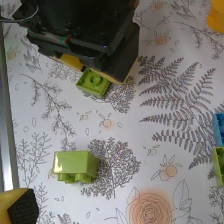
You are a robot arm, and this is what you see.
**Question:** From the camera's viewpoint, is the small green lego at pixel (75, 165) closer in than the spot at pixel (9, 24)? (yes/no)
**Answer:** yes

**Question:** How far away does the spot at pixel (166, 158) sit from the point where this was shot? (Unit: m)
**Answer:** Roughly 0.227 m.

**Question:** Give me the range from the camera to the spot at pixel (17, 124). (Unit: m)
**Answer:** The spot at pixel (17, 124) sits about 0.277 m away.

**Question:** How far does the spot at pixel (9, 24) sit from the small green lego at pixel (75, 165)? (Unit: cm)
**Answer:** About 24.5 cm, straight-line.

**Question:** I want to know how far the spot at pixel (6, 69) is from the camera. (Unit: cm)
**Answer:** The camera is 31.4 cm from the spot at pixel (6, 69).

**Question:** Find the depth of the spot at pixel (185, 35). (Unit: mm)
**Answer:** 279 mm or so.

